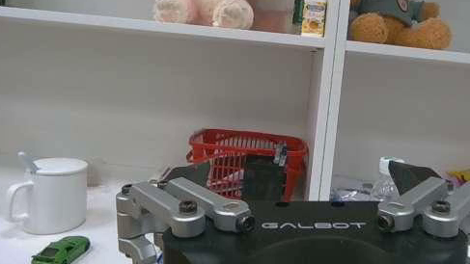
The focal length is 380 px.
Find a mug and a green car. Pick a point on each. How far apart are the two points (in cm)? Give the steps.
Mug: at (52, 195), depth ≈ 55.5 cm
Green car: at (60, 252), depth ≈ 47.9 cm
Offset in the image plane ≈ 7.6 cm
Depth offset = 55.5 - 47.9 = 7.6 cm
Distance = sqrt(offset in the image plane^2 + depth offset^2) = sqrt(7.6^2 + 7.6^2) = 10.7 cm
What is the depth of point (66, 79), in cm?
92.2
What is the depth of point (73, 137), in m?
0.929
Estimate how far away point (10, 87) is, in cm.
92.1
